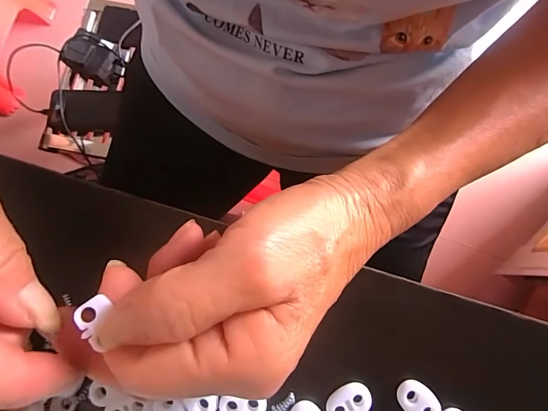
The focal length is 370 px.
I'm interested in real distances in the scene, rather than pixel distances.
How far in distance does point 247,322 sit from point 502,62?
0.19 m

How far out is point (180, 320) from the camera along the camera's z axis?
0.12 m

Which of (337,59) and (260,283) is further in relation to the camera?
(337,59)

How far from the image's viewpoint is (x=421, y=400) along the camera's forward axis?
0.18 metres

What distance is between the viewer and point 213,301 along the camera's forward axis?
0.377 feet

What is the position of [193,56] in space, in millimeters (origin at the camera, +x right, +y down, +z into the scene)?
(-60, -114, 280)

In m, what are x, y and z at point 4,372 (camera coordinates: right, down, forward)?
(-0.081, 0.050, 0.121)

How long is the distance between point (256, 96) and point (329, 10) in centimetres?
8.3

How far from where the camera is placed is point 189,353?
0.12 metres

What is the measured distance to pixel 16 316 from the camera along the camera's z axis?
145 millimetres

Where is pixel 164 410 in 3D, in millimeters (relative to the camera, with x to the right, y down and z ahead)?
(-51, 98, 185)

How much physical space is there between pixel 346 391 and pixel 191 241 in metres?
0.10

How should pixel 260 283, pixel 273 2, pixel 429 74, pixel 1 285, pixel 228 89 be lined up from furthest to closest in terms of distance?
pixel 228 89
pixel 429 74
pixel 273 2
pixel 1 285
pixel 260 283

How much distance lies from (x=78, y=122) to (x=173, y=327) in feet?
2.25

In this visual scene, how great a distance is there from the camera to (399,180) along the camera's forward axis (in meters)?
0.15

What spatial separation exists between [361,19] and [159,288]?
0.638 feet

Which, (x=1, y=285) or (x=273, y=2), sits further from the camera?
(x=273, y=2)

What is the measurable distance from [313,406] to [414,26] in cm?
22.9

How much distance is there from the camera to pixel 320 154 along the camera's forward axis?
1.045 feet

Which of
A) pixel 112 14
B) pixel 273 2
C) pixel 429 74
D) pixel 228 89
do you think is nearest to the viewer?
pixel 273 2

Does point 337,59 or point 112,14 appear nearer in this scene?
point 337,59

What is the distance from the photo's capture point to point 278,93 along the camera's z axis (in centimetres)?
26.5

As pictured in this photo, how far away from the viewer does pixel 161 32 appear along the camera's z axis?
281mm
